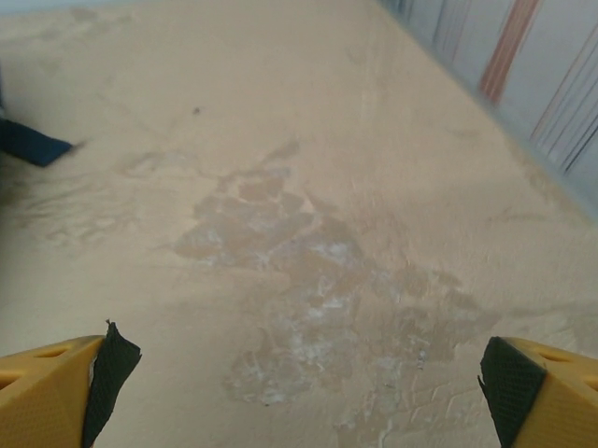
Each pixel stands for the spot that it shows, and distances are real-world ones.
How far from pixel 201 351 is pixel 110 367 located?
0.08 meters

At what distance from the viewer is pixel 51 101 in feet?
0.96

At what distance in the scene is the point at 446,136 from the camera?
267 mm

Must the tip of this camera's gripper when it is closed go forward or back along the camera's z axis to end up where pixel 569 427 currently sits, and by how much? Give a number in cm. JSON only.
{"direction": "back", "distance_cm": 2.9}

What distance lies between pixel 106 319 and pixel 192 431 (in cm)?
7.1

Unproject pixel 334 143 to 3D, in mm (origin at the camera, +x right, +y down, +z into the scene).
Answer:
(24, -57, 262)

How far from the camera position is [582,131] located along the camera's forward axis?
0.29m

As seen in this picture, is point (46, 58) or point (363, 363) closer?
point (363, 363)

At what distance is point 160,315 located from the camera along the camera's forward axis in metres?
0.18

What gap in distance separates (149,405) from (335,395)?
81 millimetres

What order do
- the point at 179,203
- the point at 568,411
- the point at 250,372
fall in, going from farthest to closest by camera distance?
the point at 179,203, the point at 250,372, the point at 568,411

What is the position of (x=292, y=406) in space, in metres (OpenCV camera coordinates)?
(-0.003, 0.079, 0.156)

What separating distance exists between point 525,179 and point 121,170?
271mm

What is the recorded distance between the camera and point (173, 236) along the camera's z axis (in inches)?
8.32

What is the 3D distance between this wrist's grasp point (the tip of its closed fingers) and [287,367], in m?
0.08

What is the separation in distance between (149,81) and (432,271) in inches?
10.73

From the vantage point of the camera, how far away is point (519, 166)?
0.817 feet

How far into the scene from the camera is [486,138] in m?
0.27

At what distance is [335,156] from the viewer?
0.831 ft

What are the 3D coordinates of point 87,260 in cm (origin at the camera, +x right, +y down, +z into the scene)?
(-11.8, 2.1, 20.1)

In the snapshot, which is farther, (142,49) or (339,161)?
(142,49)

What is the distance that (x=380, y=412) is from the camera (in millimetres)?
155

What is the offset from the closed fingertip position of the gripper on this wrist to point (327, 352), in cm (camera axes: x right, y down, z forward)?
(1.2, 2.5, 7.7)

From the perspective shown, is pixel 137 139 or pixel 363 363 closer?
pixel 363 363

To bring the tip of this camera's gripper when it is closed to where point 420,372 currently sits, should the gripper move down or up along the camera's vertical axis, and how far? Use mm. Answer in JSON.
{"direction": "down", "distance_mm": 33}

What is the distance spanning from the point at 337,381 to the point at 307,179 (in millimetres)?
126

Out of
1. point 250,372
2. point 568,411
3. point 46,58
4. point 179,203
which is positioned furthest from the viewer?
point 46,58
